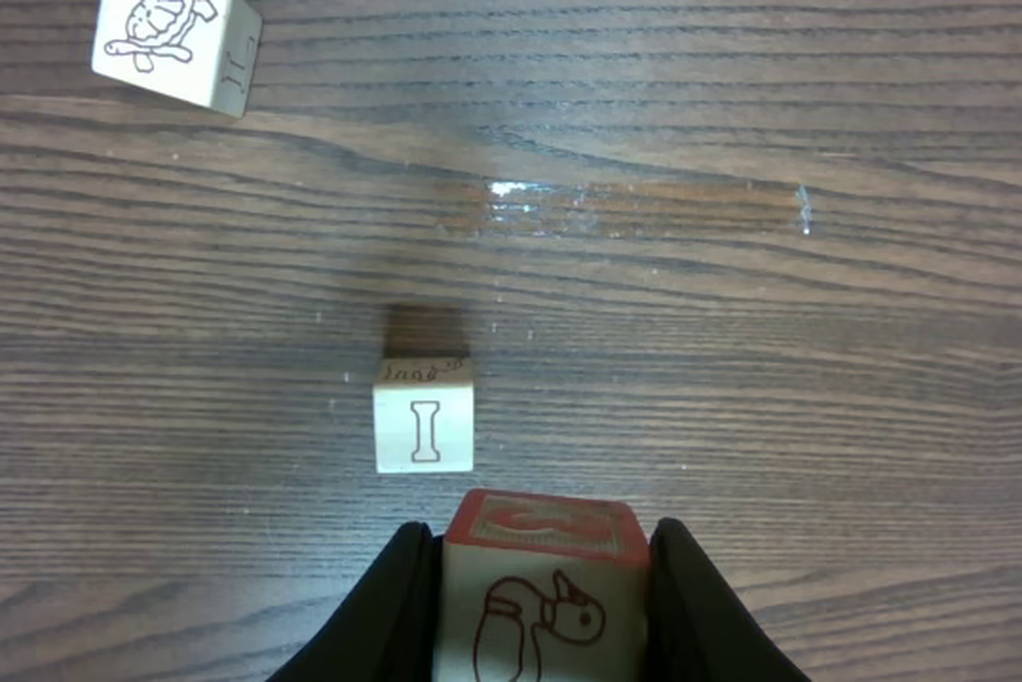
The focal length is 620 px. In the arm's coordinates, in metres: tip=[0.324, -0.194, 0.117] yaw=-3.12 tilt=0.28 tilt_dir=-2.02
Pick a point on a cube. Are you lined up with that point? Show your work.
Cube: at (546, 555)
Spot straight below the gripper: (518, 559)
Error right in the picture ≈ 0.002 m
Error up in the picture ≈ 0.008 m
Picture right, in the arm's axes = (cos(yaw), sin(yaw)) = (cos(-3.12), sin(-3.12)) = (-1.000, -0.022)
Picture up, in the arm's axes = (-sin(yaw), cos(yaw)) = (0.022, -1.000)
Move = error right × picture right + error up × picture up = 0.002 × (-1.000, -0.022) + 0.008 × (0.022, -1.000) = (-0.002, -0.008) m
Goal = tip + move = (0.324, -0.194) + (-0.002, -0.008) = (0.322, -0.202) m
Length of the move = √((-0.002)² + (-0.008)²) = 0.008 m
Lined up (within 0.02 m)? 0.008 < 0.02, so yes
